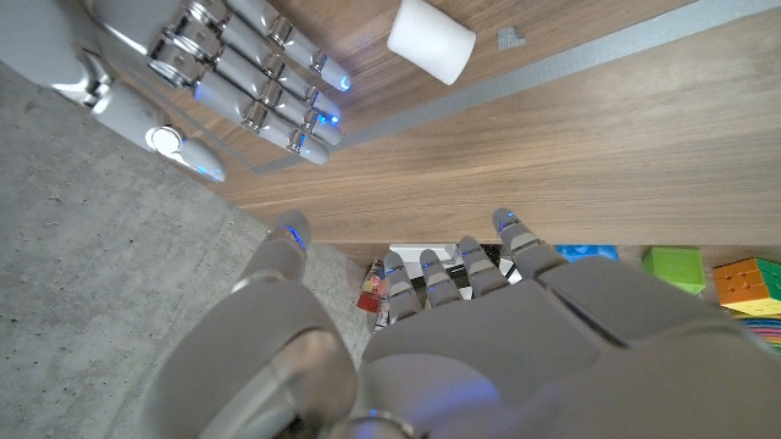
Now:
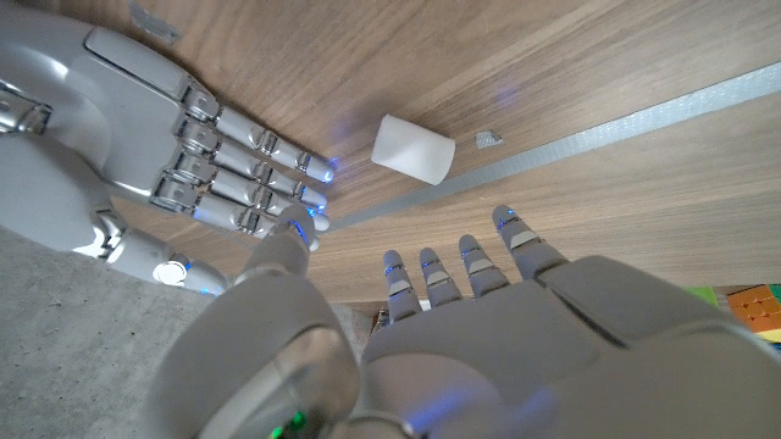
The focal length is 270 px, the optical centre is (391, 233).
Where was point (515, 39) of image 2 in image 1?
out of view
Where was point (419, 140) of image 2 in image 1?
[440, 24]
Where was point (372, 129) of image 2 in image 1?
[390, 16]
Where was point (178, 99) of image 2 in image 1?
out of view
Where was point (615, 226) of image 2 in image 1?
[622, 163]
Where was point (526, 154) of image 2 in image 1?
[547, 61]
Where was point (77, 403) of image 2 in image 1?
[77, 296]
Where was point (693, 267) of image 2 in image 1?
[689, 220]
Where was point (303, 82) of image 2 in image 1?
out of view
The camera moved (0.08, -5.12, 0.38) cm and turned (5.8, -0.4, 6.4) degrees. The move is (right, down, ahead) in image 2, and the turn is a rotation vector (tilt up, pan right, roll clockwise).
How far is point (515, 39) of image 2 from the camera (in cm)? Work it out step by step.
Match in image 1: out of view, so can't triangulate
Estimated depth ≈ 14.3 cm
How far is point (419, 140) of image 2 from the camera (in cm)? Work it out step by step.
Match in image 1: (440, 24)
Lens distortion: small, but non-square pixels can throw off triangulation
Estimated depth ≈ 18.2 cm
